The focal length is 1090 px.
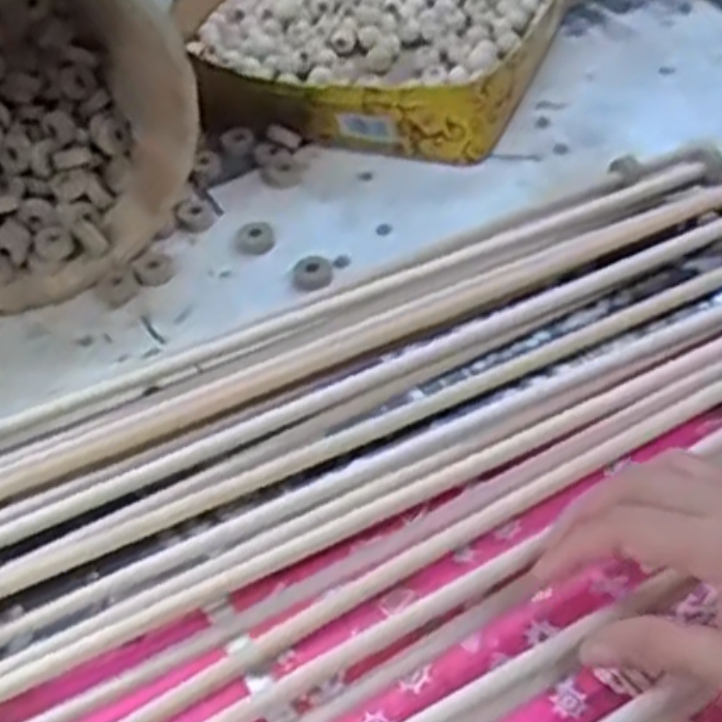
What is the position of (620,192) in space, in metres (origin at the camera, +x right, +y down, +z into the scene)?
(0.165, -0.107, 0.703)

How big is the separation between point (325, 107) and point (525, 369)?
0.866 ft

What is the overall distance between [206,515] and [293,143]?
33.0 centimetres

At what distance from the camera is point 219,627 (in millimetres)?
520

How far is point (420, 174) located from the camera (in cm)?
77.1

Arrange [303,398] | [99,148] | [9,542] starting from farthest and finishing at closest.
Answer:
[99,148]
[303,398]
[9,542]

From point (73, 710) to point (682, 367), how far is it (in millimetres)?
350

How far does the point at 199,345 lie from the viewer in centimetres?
66.1

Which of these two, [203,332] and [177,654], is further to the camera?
[203,332]

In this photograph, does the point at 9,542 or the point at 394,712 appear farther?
the point at 9,542

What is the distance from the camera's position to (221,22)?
2.912ft

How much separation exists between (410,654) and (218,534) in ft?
0.40

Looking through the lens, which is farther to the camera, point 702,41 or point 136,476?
point 702,41

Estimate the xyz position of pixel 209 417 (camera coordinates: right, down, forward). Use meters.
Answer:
(-0.087, 0.032, 0.622)

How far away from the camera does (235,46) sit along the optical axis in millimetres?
855

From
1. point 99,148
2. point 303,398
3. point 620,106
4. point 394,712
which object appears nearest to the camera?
point 394,712

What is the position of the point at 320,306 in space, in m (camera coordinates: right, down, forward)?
(-0.025, -0.034, 0.677)

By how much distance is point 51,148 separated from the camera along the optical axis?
2.353 feet

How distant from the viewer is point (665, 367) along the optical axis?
58.3cm

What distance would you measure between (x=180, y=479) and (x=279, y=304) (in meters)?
0.14

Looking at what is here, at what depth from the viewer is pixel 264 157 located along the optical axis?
79.3 cm

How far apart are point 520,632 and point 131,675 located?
0.18 m

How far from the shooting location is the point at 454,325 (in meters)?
0.67
